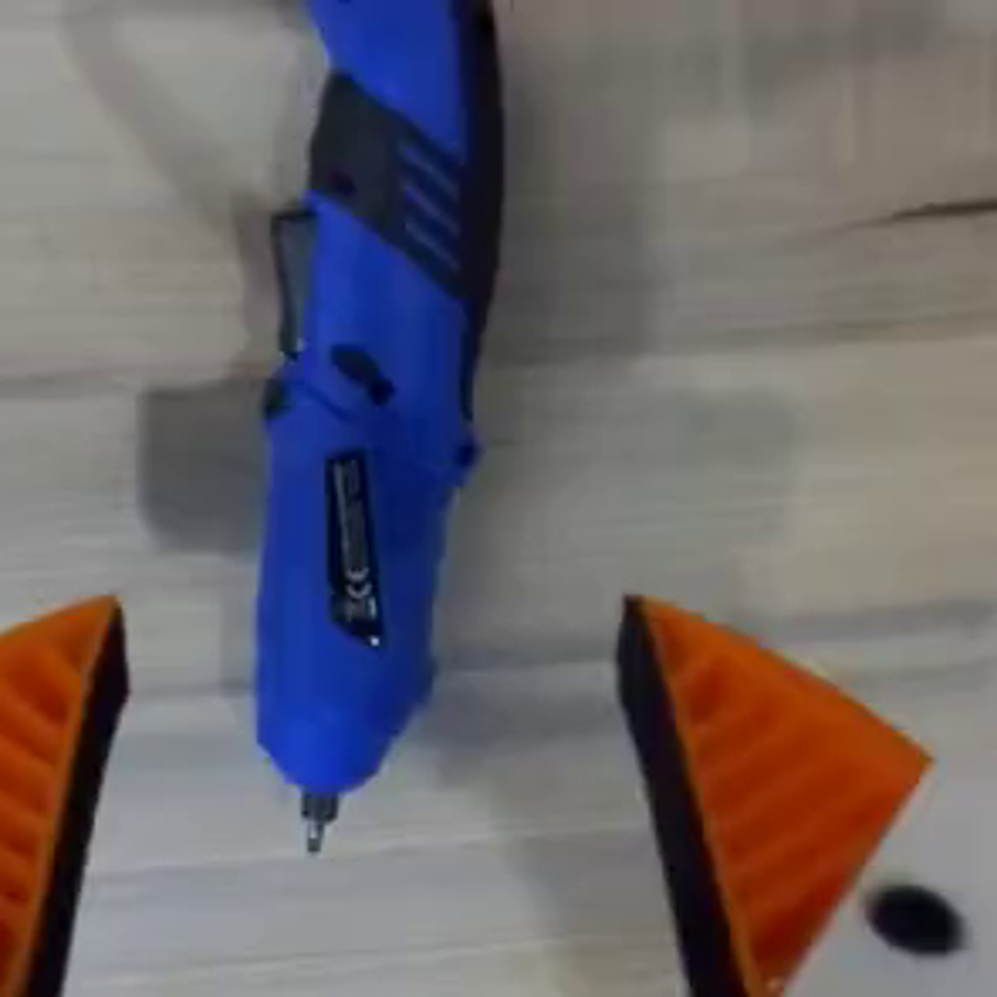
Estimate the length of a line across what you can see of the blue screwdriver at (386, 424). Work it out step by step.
Real size: about 5.0 cm
Edge pixels: (266, 417), (472, 430)
Size in the image = sqrt((472 - 266)^2 + (430 - 417)^2) = 206 px
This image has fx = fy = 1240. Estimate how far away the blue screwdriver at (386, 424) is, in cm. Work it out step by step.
Distance from the camera = focal length * real size / size in the image = 1240 * 5.0 / 206 = 30.1 cm
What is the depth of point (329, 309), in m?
0.287
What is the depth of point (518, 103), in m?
0.308
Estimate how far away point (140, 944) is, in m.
0.382
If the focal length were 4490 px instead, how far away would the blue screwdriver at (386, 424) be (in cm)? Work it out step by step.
Distance from the camera = focal length * real size / size in the image = 4490 * 5.0 / 206 = 109.0 cm
